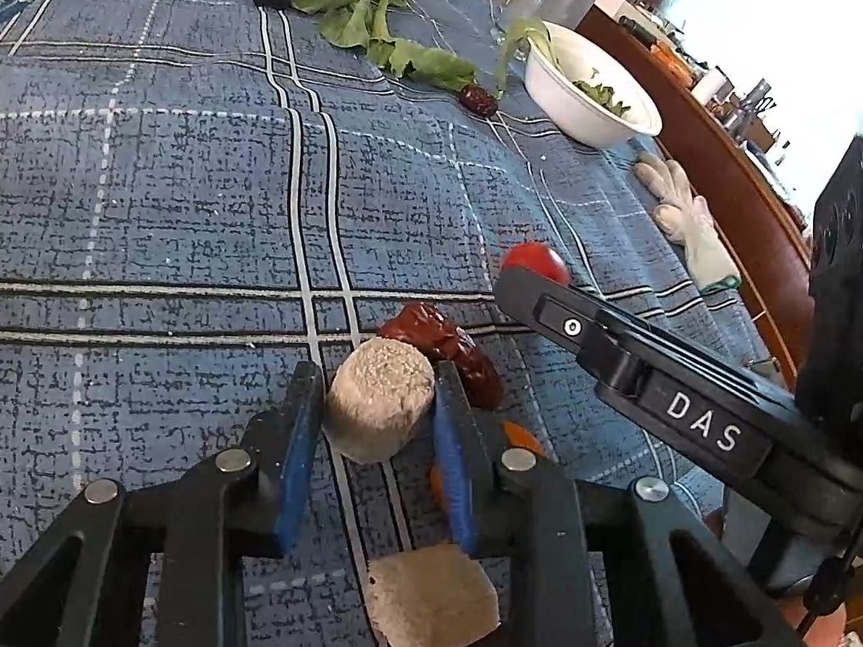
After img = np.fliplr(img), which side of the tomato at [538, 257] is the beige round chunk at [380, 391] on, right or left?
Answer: right
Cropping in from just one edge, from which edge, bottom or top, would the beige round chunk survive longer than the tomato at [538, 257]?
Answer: top
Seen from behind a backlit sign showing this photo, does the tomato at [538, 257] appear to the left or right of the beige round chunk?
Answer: left
